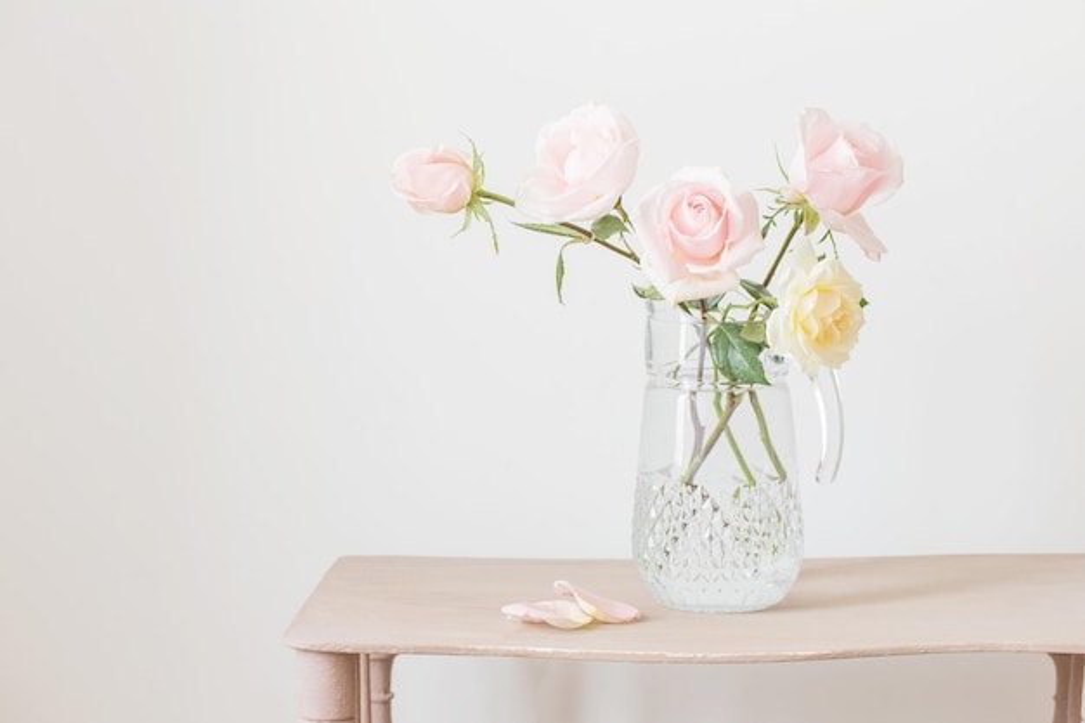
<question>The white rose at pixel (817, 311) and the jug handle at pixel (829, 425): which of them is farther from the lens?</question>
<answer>The more distant is the jug handle.</answer>
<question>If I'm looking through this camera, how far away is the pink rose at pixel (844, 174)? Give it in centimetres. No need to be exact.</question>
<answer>I'd say 166 cm.</answer>
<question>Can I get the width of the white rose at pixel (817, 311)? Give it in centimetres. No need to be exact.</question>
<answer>Around 6 cm, I'd say.</answer>
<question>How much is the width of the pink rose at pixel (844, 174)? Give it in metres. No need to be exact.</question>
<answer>Just about 0.07 m.</answer>
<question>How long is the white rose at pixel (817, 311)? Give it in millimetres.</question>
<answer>Maybe 91 mm.</answer>
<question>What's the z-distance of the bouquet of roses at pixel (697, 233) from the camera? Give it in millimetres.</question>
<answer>Looks like 1664 mm.</answer>
